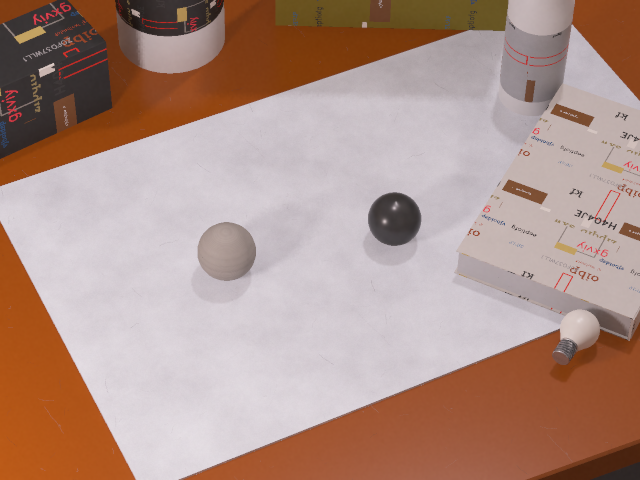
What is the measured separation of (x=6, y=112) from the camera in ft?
4.708

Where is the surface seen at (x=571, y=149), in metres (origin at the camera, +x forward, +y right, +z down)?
(1.442, 0.192, -0.069)

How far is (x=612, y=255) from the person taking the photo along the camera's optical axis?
53.91 inches

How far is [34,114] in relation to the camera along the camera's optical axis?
1455mm

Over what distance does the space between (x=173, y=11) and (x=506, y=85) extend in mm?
269

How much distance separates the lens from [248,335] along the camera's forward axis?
4.417ft

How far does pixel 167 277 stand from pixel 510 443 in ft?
0.926

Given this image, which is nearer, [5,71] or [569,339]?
[569,339]

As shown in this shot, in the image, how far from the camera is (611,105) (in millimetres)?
1475

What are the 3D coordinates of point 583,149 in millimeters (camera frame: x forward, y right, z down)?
(1442, 201, -69)

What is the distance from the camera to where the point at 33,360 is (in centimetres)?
133.1

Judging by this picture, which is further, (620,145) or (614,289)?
(620,145)

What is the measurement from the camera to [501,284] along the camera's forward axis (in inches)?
54.15

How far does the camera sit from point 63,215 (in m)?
1.422

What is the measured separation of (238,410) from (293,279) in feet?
0.412

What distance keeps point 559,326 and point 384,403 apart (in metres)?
0.145

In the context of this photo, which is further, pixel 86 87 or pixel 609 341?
pixel 86 87
